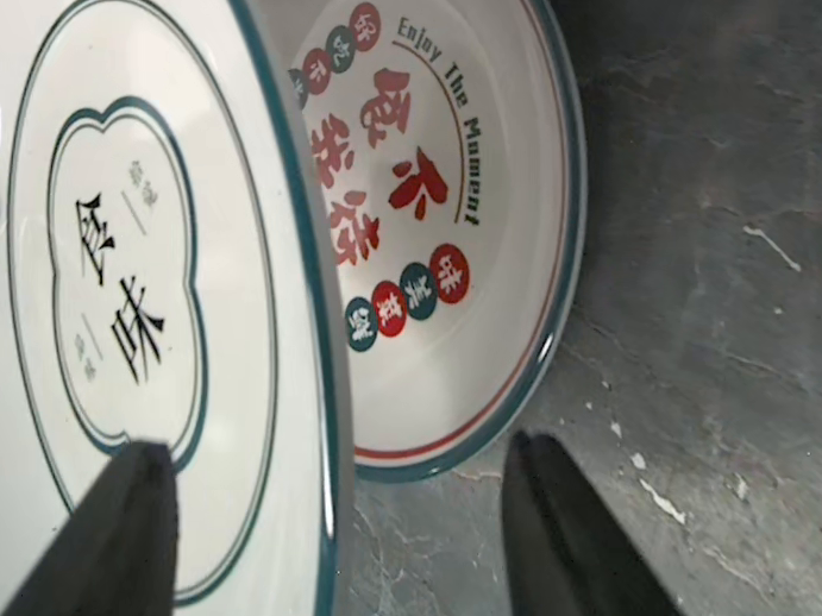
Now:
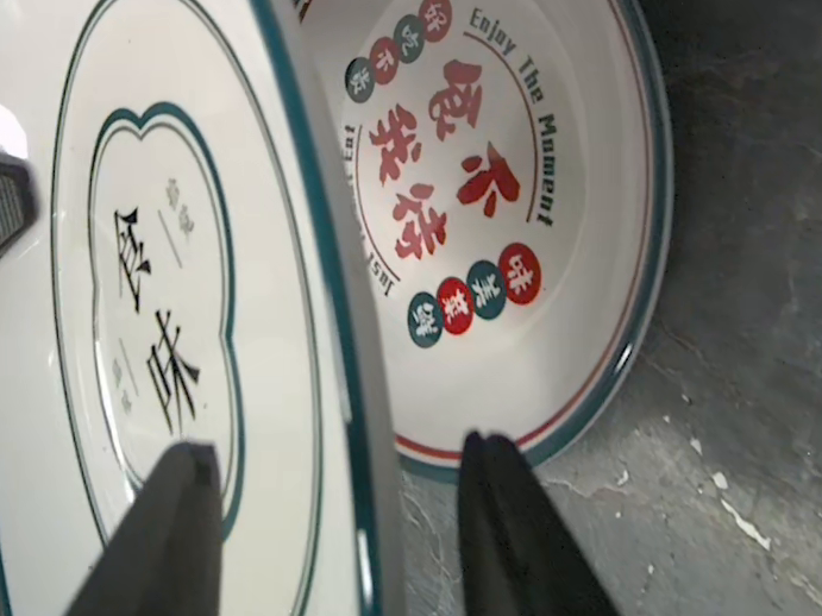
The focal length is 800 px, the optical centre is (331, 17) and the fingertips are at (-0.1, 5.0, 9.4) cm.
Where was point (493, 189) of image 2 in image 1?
[422, 192]
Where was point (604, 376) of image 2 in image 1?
[529, 366]
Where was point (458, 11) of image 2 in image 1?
[386, 20]
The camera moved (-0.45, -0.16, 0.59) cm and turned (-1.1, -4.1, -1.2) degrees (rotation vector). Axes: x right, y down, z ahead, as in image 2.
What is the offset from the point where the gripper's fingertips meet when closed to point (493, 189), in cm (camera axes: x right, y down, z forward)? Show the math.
In image 1: (422, 192)
Lens distortion: small
Without the rotation = (422, 192) rotated by (1.1, 4.1, 1.2) degrees = (477, 180)
Disparity in x = 477 − 493 = -16 px
Pixels from centre = 477 − 331 = 146 px
Depth = (focal length × move right − pixels from centre × move ahead) / disparity = (800 × (-0.45) − 146 × 0.59) / (-16) = (-360 − 86.14) / (-16) = -446.14 / (-16) = 27.9 cm
Right of the camera ≈ 5.7 cm
Down from the camera ≈ 5.6 cm
From the fingertips = (right, down, depth) − fingertips = (5.7, 5.6, 27.9) − (-0.1, 5.0, 9.4) = (5.8, 0.6, 18.5) cm
Between the fingers? no
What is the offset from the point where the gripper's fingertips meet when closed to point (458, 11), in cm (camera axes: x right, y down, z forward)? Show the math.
In image 1: (386, 20)
Lens distortion: small
Without the rotation = (386, 20) rotated by (1.1, 4.1, 1.2) degrees = (444, 6)
Disparity in x = 444 − 458 = -14 px
Pixels from centre = 444 − 331 = 113 px
Depth = (focal length × move right − pixels from centre × move ahead) / disparity = (800 × (-0.45) − 113 × 0.59) / (-14) = (-360 − 66.67) / (-14) = -426.67 / (-14) = 30.5 cm
Right of the camera = (x − centre x) × depth / focal length = (458 − 331) × 30.5 / 800 = 4.8 cm
Down from the camera = (y − centre y) × depth / focal length = (11 − 17) × 30.5 / 800 = -0.2 cm
From the fingertips = (right, down, depth) − fingertips = (4.8, -0.2, 30.5) − (-0.1, 5.0, 9.4) = (4.9, -5.2, 21.1) cm
Between the fingers? no
